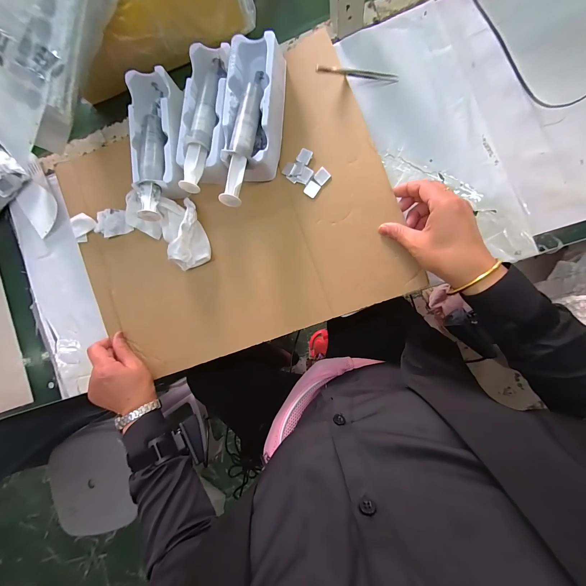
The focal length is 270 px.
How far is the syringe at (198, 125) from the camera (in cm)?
40.9
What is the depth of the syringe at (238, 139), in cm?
38.1
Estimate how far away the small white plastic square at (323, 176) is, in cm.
40.1
